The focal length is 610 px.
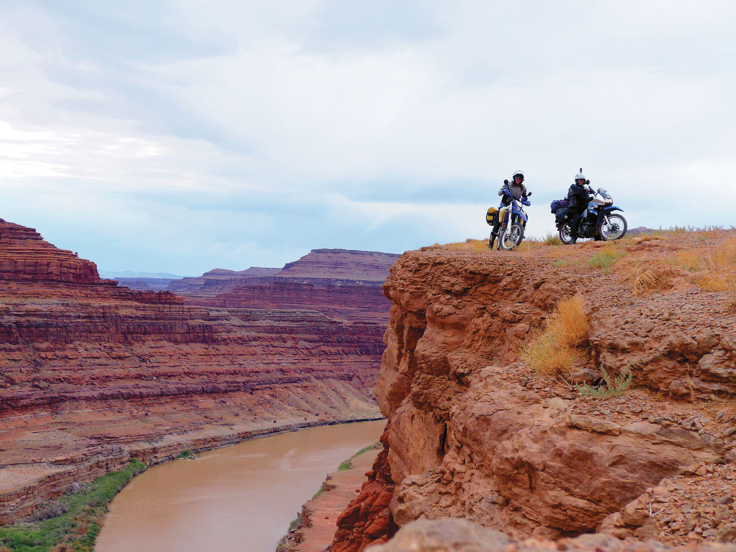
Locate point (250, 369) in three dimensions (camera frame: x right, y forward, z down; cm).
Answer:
(-1082, 5591, 856)

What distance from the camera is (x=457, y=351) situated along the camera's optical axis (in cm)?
1017

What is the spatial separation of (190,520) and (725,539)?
2620 cm

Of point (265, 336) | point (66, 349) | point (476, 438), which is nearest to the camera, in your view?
point (476, 438)

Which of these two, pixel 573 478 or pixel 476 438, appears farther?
pixel 476 438

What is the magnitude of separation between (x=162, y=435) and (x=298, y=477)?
36.5 feet

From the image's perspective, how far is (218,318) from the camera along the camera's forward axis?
60.1m

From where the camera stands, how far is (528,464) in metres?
5.84

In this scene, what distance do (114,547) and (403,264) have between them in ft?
57.8

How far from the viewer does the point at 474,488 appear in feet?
21.7

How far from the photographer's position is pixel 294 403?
54.3 meters

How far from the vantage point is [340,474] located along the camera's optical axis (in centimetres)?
3173

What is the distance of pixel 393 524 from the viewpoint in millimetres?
11617

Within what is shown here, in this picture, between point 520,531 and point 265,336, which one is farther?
point 265,336

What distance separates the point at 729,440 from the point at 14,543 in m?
23.7

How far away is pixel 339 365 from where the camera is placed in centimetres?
6531

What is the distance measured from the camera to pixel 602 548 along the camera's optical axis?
245 centimetres

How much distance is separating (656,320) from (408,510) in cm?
352

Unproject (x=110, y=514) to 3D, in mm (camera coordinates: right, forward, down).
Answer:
(-11253, 26578, 10444)

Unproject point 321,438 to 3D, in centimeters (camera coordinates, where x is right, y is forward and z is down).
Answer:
(-353, 4625, 1237)

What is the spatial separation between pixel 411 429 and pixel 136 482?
26.0 m

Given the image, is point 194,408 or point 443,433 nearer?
point 443,433

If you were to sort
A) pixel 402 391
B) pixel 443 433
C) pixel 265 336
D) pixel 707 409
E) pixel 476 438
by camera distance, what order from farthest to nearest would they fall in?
1. pixel 265 336
2. pixel 402 391
3. pixel 443 433
4. pixel 476 438
5. pixel 707 409
